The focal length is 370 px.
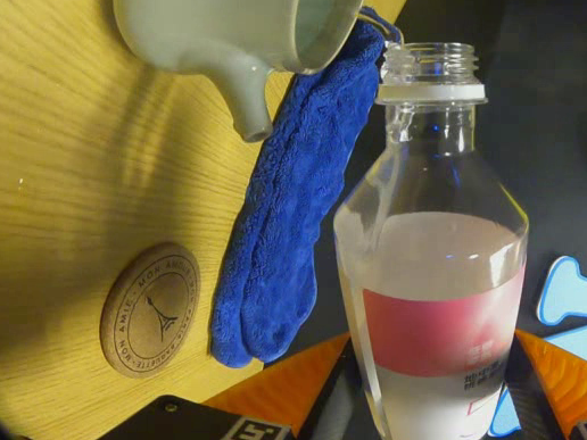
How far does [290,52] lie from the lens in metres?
0.09

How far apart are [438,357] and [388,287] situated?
3.0 centimetres

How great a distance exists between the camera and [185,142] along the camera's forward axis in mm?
183

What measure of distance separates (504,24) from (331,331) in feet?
2.07

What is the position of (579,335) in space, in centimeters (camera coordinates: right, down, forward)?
(43.0, 23.6, 42.9)

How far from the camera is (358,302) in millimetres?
101

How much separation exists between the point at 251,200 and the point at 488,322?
212mm

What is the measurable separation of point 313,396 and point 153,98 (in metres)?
0.14

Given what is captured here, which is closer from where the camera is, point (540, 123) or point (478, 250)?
point (478, 250)

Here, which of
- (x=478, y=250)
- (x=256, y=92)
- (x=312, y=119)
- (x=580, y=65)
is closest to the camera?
(x=478, y=250)

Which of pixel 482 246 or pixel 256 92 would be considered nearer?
pixel 482 246

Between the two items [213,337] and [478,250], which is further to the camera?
[213,337]

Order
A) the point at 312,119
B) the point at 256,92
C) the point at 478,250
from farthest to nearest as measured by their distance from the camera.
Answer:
the point at 312,119 > the point at 256,92 > the point at 478,250

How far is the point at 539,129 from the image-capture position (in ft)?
1.52

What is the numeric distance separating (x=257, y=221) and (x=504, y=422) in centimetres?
54.0

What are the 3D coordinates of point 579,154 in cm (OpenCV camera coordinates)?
(45.1, -11.5, 44.4)

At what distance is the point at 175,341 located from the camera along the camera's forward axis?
0.22 metres

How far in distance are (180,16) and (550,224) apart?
564 millimetres

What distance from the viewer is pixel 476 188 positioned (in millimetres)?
86

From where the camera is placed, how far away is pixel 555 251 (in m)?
0.45

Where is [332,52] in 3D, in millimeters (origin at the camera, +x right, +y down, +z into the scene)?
(10, -68, 120)

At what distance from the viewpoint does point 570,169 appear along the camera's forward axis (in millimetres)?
449

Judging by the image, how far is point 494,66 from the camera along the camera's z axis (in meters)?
0.47
